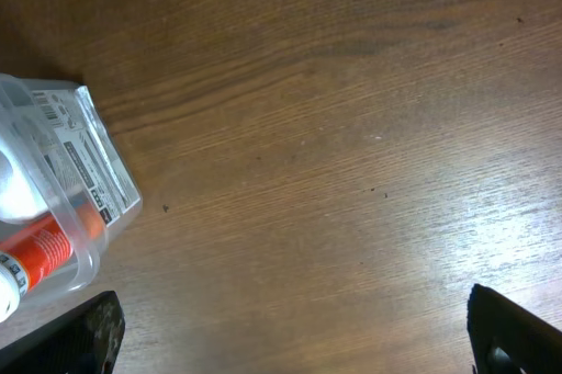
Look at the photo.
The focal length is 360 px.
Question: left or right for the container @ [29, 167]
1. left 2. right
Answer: 1

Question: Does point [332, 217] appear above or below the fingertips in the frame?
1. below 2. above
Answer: 2

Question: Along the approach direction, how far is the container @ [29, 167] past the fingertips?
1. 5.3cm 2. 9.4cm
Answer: 2

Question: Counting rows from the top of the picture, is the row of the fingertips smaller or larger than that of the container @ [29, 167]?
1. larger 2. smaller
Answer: 1

